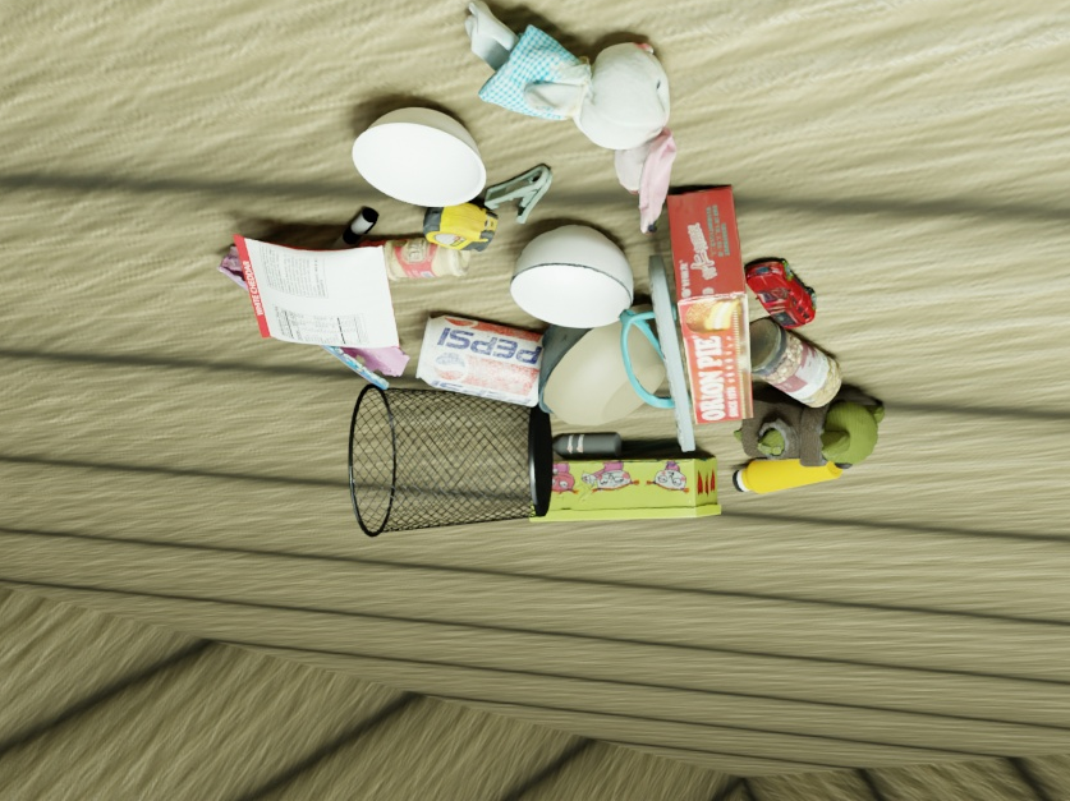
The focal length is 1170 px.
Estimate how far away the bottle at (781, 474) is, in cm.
145.9
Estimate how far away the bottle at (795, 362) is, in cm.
120.1
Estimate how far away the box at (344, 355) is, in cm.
124.7
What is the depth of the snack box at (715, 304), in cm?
107.0
